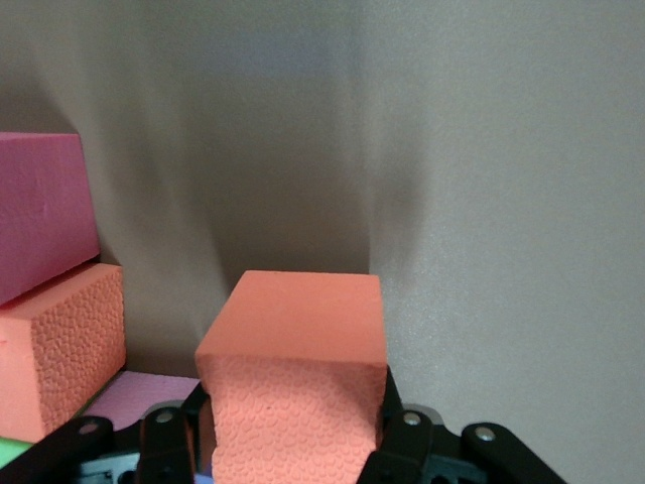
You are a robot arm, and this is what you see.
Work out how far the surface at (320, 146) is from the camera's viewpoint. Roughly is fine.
7 inches.
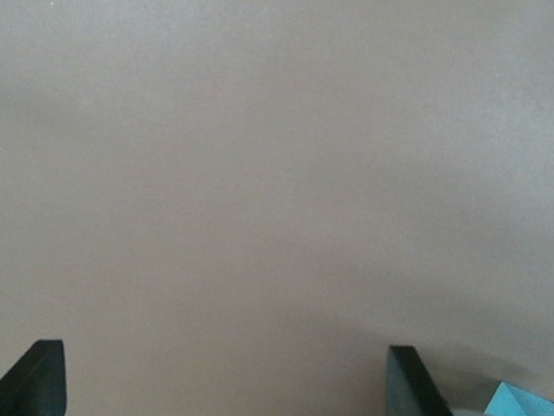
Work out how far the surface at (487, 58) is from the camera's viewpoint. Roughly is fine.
19 inches.
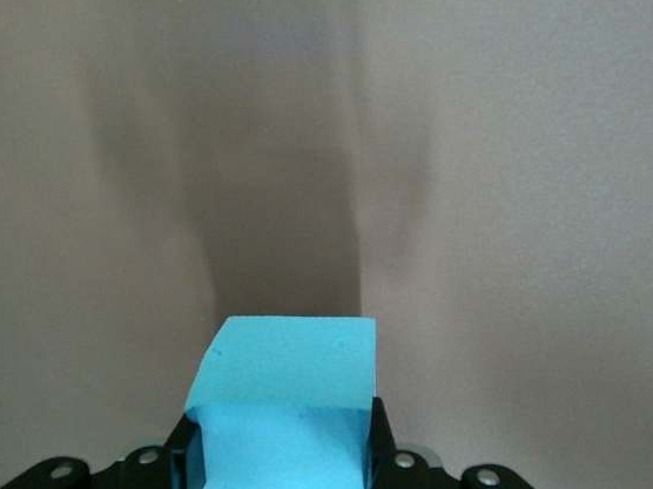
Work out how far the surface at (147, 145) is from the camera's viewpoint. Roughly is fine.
8 inches.
